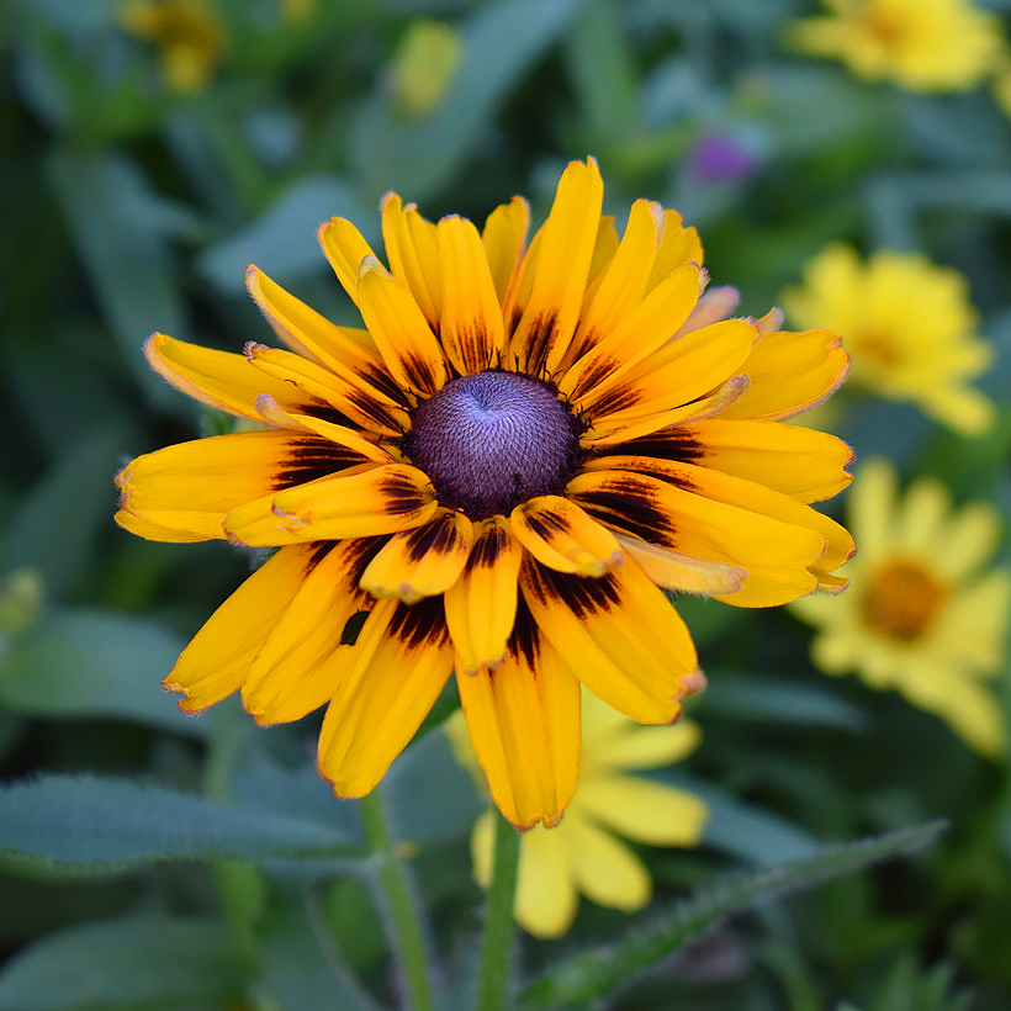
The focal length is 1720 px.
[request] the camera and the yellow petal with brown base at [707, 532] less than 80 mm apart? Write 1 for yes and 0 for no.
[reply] 0
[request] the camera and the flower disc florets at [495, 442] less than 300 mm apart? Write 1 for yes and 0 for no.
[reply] 1
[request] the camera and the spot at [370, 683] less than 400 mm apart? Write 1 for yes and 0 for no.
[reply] 1
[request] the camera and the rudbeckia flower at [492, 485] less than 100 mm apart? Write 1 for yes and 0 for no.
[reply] 0
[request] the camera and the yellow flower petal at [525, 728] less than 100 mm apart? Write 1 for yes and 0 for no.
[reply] 0
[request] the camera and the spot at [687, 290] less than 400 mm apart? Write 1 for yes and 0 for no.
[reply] 1
